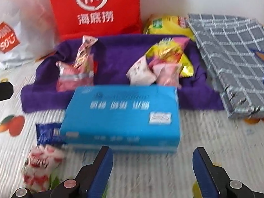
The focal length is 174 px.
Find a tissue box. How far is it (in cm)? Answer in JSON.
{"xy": [121, 117], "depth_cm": 20.9}
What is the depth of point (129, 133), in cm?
19.8
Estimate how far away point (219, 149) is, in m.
0.242
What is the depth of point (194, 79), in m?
0.305
